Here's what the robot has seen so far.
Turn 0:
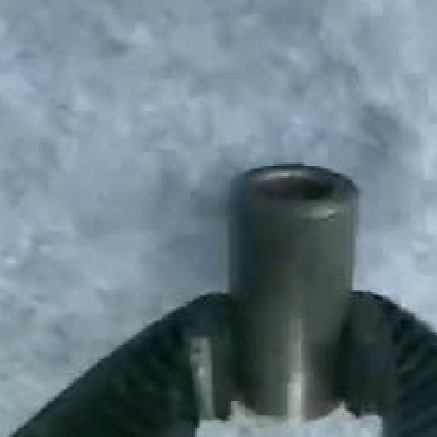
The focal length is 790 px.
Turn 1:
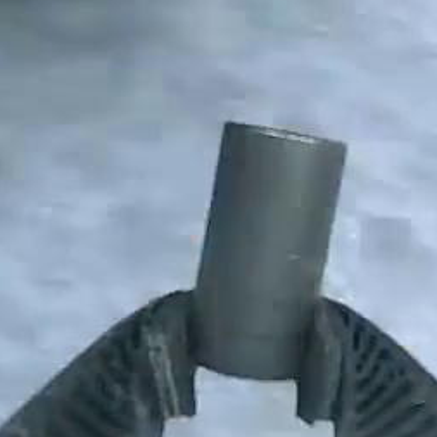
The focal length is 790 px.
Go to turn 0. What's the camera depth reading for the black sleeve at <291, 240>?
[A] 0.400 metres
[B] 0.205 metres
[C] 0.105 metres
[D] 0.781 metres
C

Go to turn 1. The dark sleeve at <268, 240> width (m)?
0.018 metres

